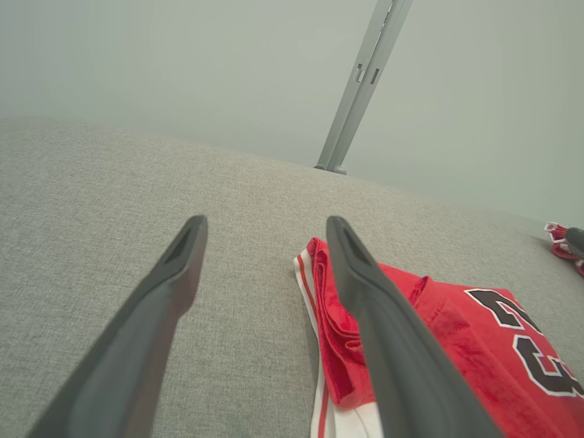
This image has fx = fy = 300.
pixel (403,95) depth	75.3 cm.
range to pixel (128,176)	30.2 cm.
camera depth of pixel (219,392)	17.4 cm.
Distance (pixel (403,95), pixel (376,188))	39.5 cm.
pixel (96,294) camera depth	19.1 cm.
